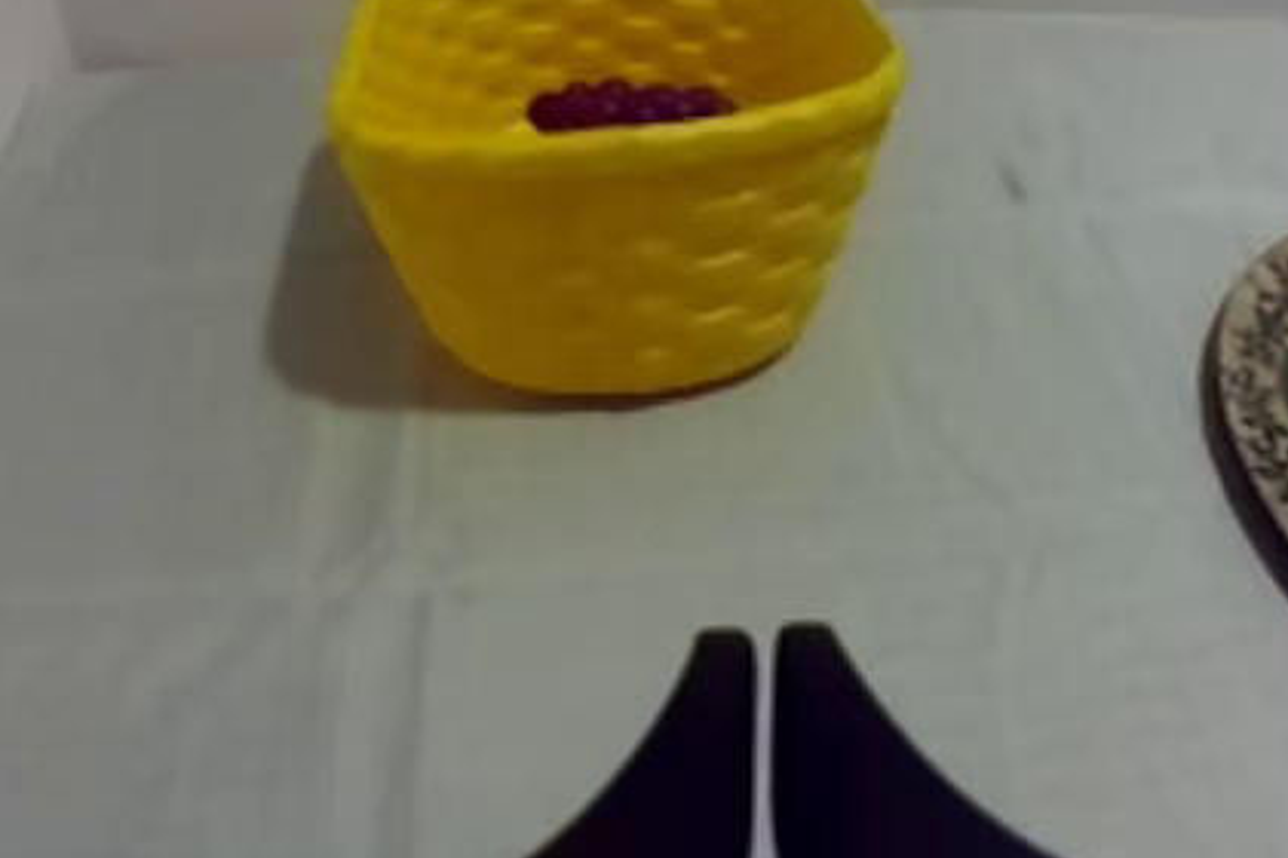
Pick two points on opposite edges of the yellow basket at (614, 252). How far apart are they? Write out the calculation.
True size ≈ 17.2 cm
Opposite edges: (335, 144), (875, 144)
Size in pixels = 875 − 335 = 540 px
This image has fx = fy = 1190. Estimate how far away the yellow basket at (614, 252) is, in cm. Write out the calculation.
Depth = focal length × true size ÷ size in pixels = 1190 × 17.2 ÷ 540 = 37.9 cm
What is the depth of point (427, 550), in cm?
37.3
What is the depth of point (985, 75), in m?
0.622
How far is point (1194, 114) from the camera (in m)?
0.598
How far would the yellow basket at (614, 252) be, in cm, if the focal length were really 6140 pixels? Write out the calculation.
Depth = focal length × true size ÷ size in pixels = 6140 × 17.2 ÷ 540 = 195.6 cm
